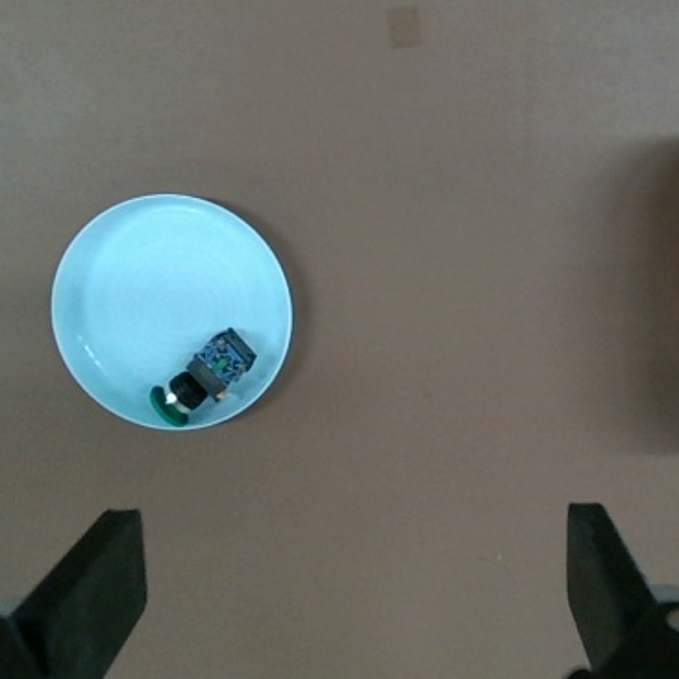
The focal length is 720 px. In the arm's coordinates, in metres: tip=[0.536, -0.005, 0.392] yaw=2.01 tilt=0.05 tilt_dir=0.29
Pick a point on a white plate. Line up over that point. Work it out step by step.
White plate: at (167, 271)
Spot straight below the gripper: (396, 258)
Offset right in the image ≈ -0.180 m
Offset up in the image ≈ -0.007 m
Image right, in the arm's axes = (cos(yaw), sin(yaw)) = (cos(2.01), sin(2.01)) = (-0.425, 0.905)
Image up, in the arm's axes = (-sin(yaw), cos(yaw)) = (-0.905, -0.425)
Move = offset right * image right + offset up * image up = -0.180 * (-0.425, 0.905) + (-0.007) * (-0.905, -0.425) = (0.083, -0.160) m
Goal = tip + move = (0.536, -0.005) + (0.083, -0.160) = (0.619, -0.165) m
Length of the move = sqrt(0.083^2 + (-0.160)^2) = 0.180 m
Lined up to begin with (within 0.02 m)? 0.180 >= 0.02, so no
